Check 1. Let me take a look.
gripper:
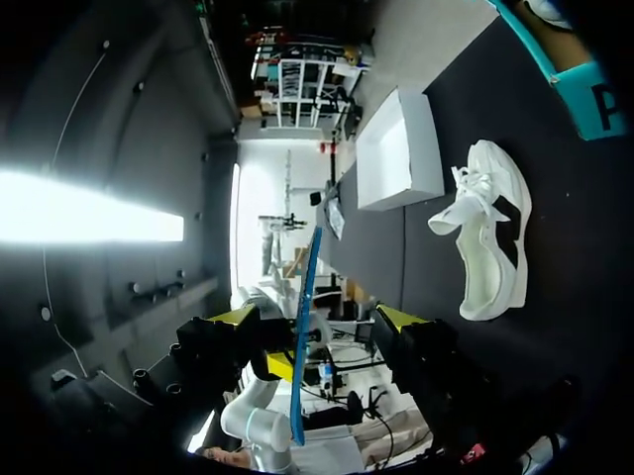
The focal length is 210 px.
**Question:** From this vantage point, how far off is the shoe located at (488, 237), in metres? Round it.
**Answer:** 0.2 metres

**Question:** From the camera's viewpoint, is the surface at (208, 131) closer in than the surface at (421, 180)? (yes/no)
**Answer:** no

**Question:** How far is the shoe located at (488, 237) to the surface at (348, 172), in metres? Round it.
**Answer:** 1.2 metres

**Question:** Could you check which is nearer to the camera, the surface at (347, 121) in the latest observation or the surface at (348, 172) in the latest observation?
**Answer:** the surface at (348, 172) in the latest observation

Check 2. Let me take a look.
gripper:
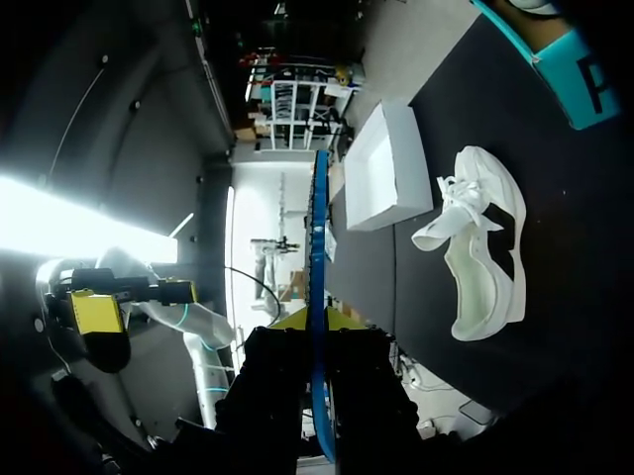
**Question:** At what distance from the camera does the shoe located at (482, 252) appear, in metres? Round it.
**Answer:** 0.2 metres

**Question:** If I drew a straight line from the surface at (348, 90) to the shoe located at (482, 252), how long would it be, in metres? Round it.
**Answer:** 3.6 metres

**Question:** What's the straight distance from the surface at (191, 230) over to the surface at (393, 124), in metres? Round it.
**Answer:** 4.8 metres

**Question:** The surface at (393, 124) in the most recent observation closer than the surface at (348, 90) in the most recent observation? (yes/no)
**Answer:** yes

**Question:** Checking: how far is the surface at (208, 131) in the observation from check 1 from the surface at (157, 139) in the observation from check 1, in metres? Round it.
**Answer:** 2.1 metres

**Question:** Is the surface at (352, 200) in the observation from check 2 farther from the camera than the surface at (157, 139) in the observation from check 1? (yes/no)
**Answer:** no

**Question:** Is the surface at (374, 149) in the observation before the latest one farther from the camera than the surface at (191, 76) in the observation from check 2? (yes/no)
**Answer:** no

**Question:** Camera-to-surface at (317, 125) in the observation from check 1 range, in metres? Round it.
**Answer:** 4.8 metres

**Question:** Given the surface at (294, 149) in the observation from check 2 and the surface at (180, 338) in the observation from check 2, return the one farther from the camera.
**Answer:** the surface at (294, 149) in the observation from check 2

